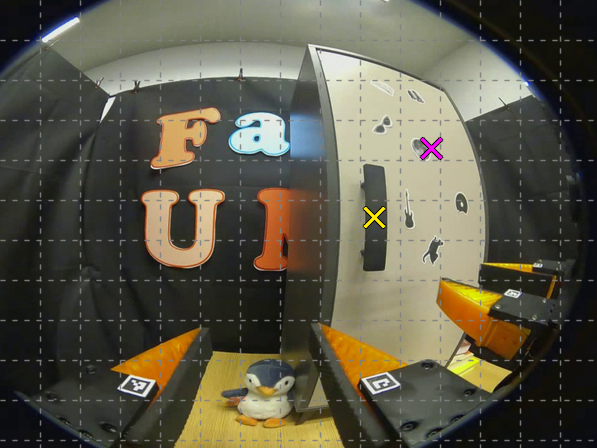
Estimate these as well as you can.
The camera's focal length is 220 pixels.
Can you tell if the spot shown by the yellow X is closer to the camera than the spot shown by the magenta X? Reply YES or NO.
YES
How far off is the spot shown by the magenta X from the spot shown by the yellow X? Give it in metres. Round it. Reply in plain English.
0.22 m or so.
